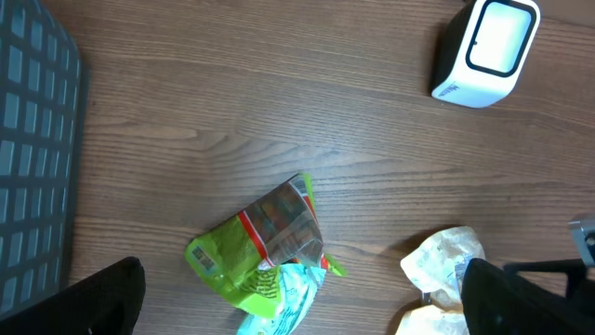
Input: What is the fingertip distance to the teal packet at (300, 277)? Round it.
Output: 26 centimetres
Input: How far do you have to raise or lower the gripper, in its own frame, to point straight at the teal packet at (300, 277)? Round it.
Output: 19 centimetres down
